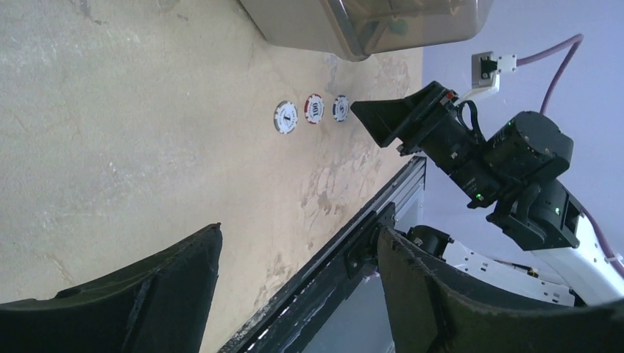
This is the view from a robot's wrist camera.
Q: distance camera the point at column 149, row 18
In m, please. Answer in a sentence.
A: Relative to the camera, the point at column 149, row 18 sits at a depth of 0.244 meters.
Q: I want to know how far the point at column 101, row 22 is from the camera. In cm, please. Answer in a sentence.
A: The point at column 101, row 22 has a depth from the camera of 21.9 centimeters.
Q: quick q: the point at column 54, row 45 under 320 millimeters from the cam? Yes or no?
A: Yes.
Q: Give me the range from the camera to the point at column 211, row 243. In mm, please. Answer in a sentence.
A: In this image, the depth of the point at column 211, row 243 is roughly 130 millimeters.
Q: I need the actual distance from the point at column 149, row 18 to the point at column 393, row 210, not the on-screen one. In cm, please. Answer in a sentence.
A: Going straight from the point at column 149, row 18 to the point at column 393, row 210 covers 60.0 centimeters.
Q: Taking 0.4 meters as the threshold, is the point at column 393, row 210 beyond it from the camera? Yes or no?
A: Yes.
